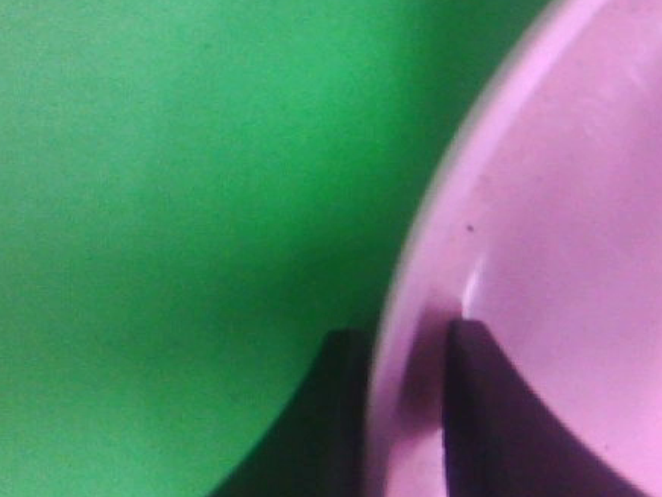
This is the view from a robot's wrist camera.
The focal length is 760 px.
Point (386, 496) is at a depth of 11 cm.
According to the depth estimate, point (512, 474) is 8 cm from the camera.
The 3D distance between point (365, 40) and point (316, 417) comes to 5 cm.
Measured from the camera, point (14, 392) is 12 cm away.
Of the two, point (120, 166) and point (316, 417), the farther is point (120, 166).
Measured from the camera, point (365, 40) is 11 cm away.
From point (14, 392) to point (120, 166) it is 4 cm.
